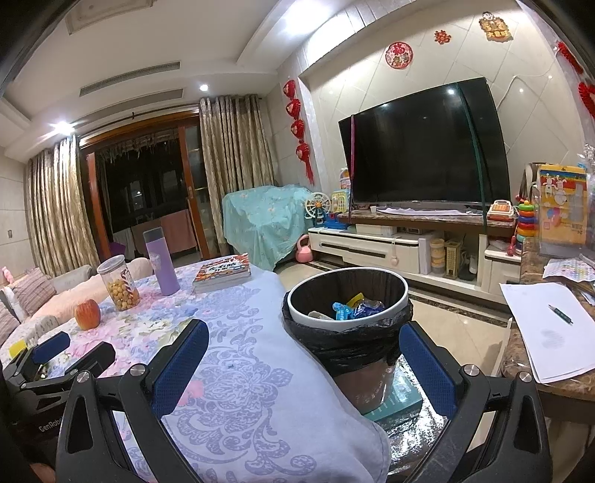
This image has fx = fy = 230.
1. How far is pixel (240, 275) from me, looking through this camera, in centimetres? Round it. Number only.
58
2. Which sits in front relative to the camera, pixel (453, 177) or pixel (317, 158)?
pixel (453, 177)
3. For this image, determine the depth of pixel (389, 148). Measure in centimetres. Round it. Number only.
132
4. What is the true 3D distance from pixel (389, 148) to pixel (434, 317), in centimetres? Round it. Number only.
109
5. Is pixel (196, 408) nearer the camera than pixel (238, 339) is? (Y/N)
Y
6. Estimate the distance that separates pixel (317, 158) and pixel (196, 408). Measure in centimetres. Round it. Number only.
230
